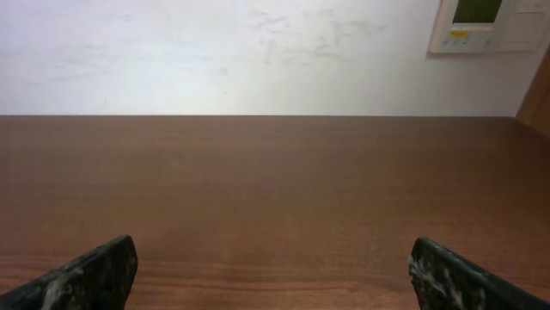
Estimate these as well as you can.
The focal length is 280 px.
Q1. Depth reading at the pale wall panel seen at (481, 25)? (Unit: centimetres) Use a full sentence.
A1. In this image, the depth of the pale wall panel seen at (481, 25) is roughly 55.2 centimetres.

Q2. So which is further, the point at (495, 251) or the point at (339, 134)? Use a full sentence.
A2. Between the point at (495, 251) and the point at (339, 134), the greater distance from the camera belongs to the point at (339, 134).

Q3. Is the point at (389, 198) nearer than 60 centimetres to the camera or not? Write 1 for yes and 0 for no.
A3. 1

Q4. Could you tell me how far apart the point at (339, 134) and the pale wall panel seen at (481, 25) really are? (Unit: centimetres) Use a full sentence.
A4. A straight line from the point at (339, 134) to the pale wall panel seen at (481, 25) would be 35.8 centimetres long.

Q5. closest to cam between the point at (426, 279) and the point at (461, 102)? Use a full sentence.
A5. Depth-wise, of the point at (426, 279) and the point at (461, 102), the nearer is the point at (426, 279).

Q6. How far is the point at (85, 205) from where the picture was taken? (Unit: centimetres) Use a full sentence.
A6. The camera sees the point at (85, 205) at a depth of 37.3 centimetres.

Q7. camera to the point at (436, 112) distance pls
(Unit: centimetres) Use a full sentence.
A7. Looking through the camera, the point at (436, 112) is about 64.1 centimetres away.

